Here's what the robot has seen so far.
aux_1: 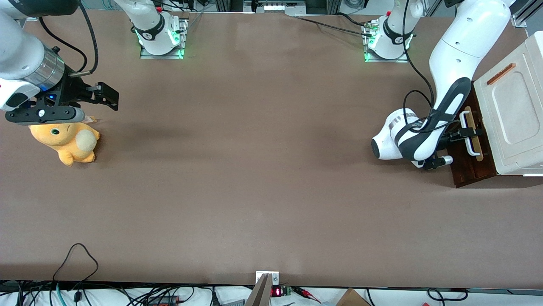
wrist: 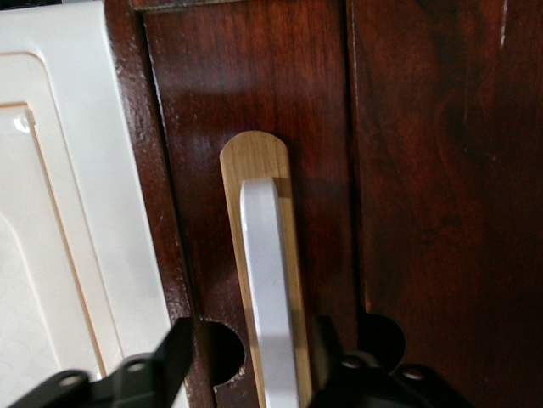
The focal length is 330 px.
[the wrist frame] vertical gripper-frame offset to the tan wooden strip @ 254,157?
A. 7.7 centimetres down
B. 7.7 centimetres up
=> B.
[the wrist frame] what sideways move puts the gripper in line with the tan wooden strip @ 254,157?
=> 0.4 centimetres right
